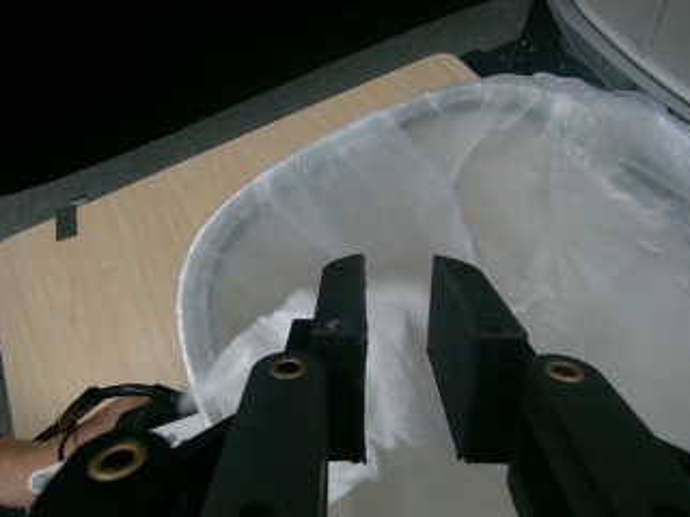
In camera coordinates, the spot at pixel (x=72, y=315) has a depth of 45.3 centimeters.
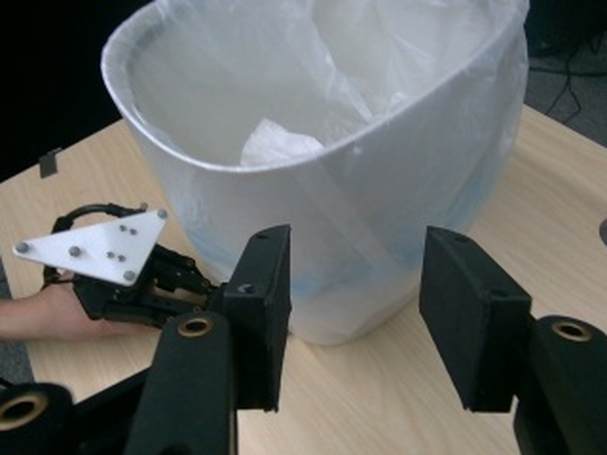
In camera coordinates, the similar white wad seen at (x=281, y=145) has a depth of 31.0 centimeters.
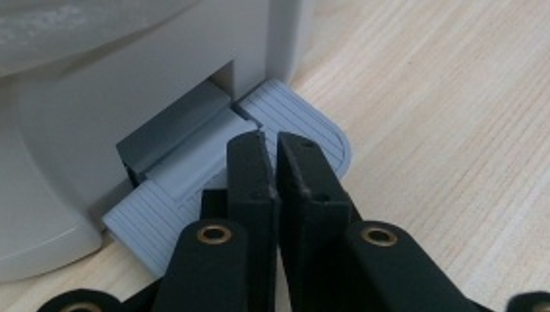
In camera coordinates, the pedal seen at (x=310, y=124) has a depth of 12.8 centimeters.
